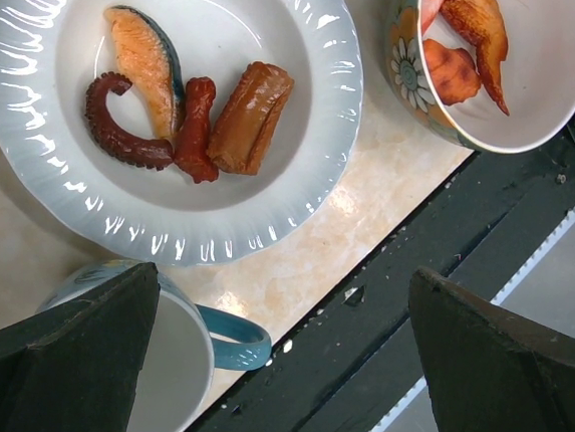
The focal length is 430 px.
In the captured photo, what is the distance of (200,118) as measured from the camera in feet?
0.845

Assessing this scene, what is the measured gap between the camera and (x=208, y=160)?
259 mm

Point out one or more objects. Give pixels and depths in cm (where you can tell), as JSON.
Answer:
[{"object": "ribbed plate", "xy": [17, 91], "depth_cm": 21.3}, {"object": "blue-handled mug", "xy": [233, 338]}]

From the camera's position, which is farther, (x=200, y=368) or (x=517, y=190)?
(x=517, y=190)

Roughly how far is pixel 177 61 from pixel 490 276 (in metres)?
0.313

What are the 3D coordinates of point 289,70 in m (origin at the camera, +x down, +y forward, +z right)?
(-0.093, 0.279, 0.001)

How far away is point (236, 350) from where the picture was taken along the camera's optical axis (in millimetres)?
217

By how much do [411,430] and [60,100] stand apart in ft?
1.210

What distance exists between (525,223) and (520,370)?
14.15 inches

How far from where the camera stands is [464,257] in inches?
14.80

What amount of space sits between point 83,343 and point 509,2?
37.1 cm

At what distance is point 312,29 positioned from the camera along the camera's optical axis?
265mm

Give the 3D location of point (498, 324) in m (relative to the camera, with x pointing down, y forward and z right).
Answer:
(0.023, 0.094, 0.046)

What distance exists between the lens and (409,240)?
0.355m

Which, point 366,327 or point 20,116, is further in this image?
point 366,327

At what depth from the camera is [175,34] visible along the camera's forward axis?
26.2 centimetres

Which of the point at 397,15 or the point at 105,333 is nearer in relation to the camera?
the point at 105,333

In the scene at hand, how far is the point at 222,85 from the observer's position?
0.276 meters
